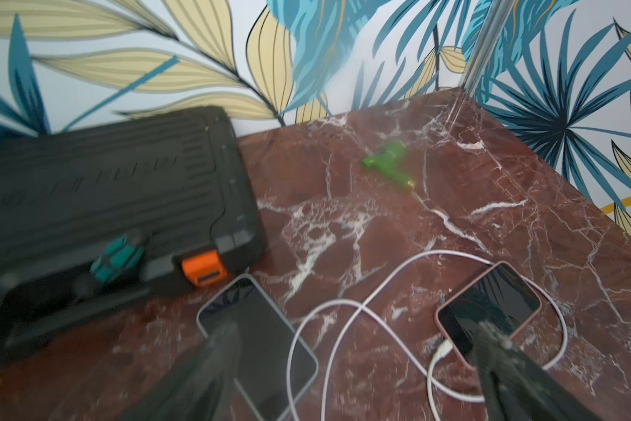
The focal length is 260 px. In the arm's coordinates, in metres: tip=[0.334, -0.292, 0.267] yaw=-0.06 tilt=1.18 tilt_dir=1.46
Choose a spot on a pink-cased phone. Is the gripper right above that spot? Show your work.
Pink-cased phone: pixel (499, 262)
Spot straight below the gripper: (325, 395)
Error right in the image ≈ 0.255 m
Error up in the image ≈ 0.155 m
Image right, in the arm's axes = (cos(yaw), sin(yaw)) = (cos(-0.06), sin(-0.06)) = (0.998, -0.060)
Image up, in the arm's axes = (-sin(yaw), cos(yaw)) = (0.060, 0.998)
Move = error right × image right + error up × image up = 0.255 × (0.998, -0.060) + 0.155 × (0.060, 0.998) = (0.264, 0.139) m
Target = tip + move = (0.334, -0.292) + (0.264, 0.139) = (0.598, -0.153) m
Distance to move = √(0.264² + 0.139²) = 0.298 m
Lined up (within 0.02 m)? 0.298 ≥ 0.02, so no
